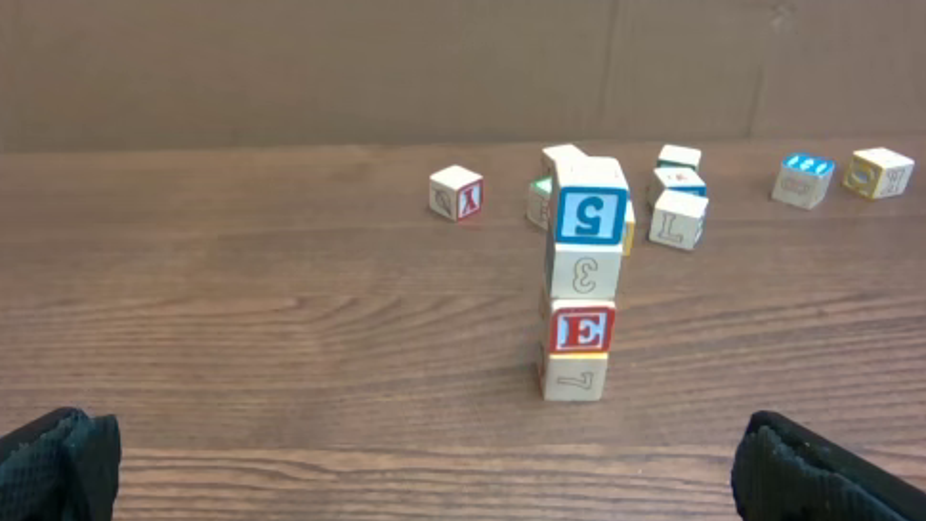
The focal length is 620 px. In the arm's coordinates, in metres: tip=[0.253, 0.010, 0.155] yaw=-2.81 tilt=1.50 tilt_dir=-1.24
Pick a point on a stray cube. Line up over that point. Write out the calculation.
Stray cube: at (678, 216)
Where the gripper would land: below the image
Error right in the image ≈ 0.187 m
Error up in the image ≈ 0.309 m
Image right, in the arm's axes = (cos(yaw), sin(yaw)) = (cos(-2.81), sin(-2.81)) = (-0.946, -0.326)
Image up, in the arm's axes = (-sin(yaw), cos(yaw)) = (0.326, -0.946)
Move = error right × image right + error up × image up = 0.187 × (-0.946, -0.326) + 0.309 × (0.326, -0.946) = (-0.076, -0.353) m
New position = tip + move = (0.253, 0.010) + (-0.076, -0.353) = (0.177, -0.343) m
Distance to move = √((-0.076)² + (-0.353)²) = 0.361 m
Lined up to begin with (within 0.02 m)? 0.361 ≥ 0.02, so no
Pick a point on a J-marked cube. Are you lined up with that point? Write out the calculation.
J-marked cube: at (453, 184)
Where the gripper would land: below the image
Error right in the image ≈ 0.034 m
Error up in the image ≈ 0.360 m
Image right, in the arm's axes = (cos(yaw), sin(yaw)) = (cos(-2.81), sin(-2.81)) = (-0.946, -0.326)
Image up, in the arm's axes = (-sin(yaw), cos(yaw)) = (0.326, -0.946)
Move = error right × image right + error up × image up = 0.034 × (-0.946, -0.326) + 0.360 × (0.326, -0.946) = (0.085, -0.352) m
New position = tip + move = (0.253, 0.010) + (0.085, -0.352) = (0.338, -0.342) m
Distance to move = √(0.085² + (-0.352)²) = 0.362 m
Lined up (within 0.02 m)? 0.362 ≥ 0.02, so no
